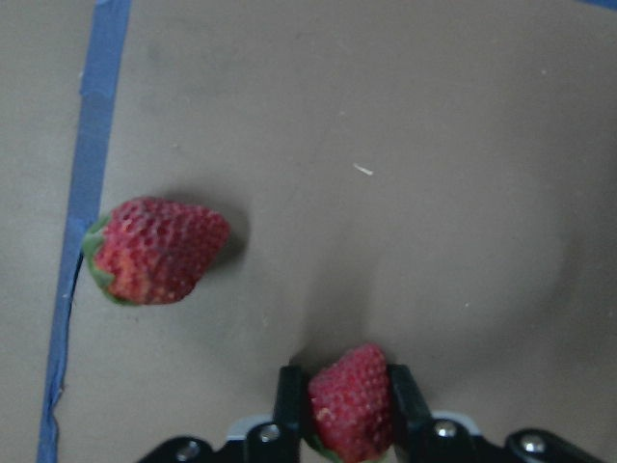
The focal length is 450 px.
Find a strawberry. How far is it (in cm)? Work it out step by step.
Pixel: (148, 251)
Edges: (84, 240), (210, 264)
Span in the image = √((210 - 84)² + (264 - 240)²) = 128 px
Physical span ≈ 3.4 cm
Distance = focal length × physical span / span in the image = 450 × 3.4 / 128 = 12.0 cm
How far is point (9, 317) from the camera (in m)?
0.152
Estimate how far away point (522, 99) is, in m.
0.136
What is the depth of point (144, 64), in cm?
13.5
